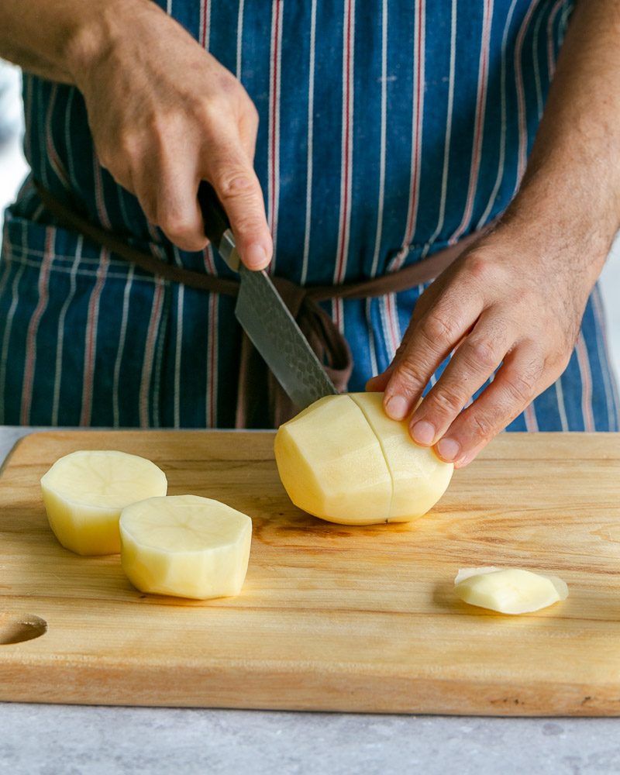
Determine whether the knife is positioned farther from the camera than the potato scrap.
Yes.
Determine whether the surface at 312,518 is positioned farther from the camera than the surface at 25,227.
No.
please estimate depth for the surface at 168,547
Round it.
I'd estimate 69 cm.
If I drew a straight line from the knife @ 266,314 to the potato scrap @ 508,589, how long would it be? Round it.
Estimated: 25 cm.
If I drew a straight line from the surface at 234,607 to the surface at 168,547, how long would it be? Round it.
About 5 cm, straight-line.
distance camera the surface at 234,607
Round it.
Estimated at 70 cm.
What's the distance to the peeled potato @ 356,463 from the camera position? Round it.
Looks like 76 cm.
